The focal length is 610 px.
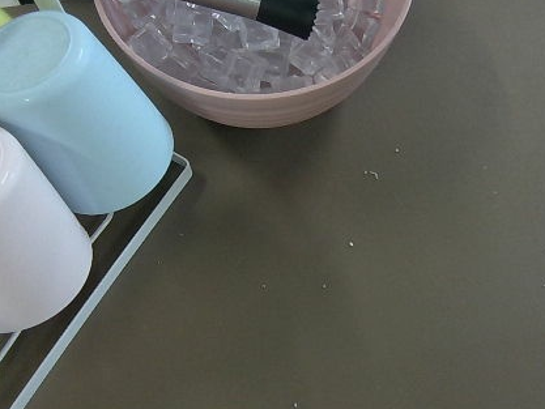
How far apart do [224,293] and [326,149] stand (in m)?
0.125

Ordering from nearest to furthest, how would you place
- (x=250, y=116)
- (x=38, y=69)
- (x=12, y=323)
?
(x=38, y=69) < (x=12, y=323) < (x=250, y=116)

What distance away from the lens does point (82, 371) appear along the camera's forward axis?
37.9cm

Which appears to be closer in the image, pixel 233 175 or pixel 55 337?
pixel 55 337

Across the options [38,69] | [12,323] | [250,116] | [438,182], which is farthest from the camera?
[438,182]

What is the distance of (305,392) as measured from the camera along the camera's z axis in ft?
1.211

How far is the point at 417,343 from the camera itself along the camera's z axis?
378mm

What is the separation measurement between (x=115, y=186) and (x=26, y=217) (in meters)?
0.054

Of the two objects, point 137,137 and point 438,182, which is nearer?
point 137,137

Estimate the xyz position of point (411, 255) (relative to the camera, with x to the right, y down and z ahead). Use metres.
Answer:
(0.093, 0.034, 0.401)

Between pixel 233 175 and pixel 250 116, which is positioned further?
pixel 233 175

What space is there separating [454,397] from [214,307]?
160mm

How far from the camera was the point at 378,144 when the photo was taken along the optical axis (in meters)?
0.433

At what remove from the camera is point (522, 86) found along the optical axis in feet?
1.470

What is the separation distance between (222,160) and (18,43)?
174mm

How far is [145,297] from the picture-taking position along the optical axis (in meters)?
0.396

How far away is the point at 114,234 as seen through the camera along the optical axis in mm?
409

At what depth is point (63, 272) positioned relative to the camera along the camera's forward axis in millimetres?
300

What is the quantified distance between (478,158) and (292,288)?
163mm

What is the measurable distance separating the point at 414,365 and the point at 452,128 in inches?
6.84

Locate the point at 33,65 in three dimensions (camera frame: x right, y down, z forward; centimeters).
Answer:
(-10.5, -6.1, 27.6)

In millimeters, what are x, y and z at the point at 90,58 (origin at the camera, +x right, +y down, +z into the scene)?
(-81, -65, 279)

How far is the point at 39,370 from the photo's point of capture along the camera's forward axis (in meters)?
0.371
